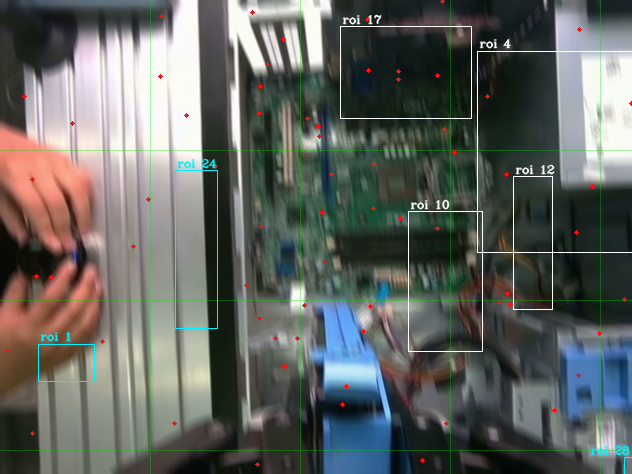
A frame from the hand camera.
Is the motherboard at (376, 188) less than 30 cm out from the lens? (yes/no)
no
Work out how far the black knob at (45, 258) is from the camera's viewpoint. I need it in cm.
40.7 cm
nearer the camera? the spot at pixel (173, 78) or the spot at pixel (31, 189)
the spot at pixel (31, 189)
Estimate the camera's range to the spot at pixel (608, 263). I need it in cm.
37.0 cm
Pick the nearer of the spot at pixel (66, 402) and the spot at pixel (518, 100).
the spot at pixel (518, 100)
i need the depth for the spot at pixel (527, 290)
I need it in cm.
42.5 cm
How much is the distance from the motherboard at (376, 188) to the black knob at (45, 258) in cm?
35.9 cm
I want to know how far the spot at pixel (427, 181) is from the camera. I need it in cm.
41.7 cm
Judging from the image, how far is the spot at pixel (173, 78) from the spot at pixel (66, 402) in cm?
39.9 cm
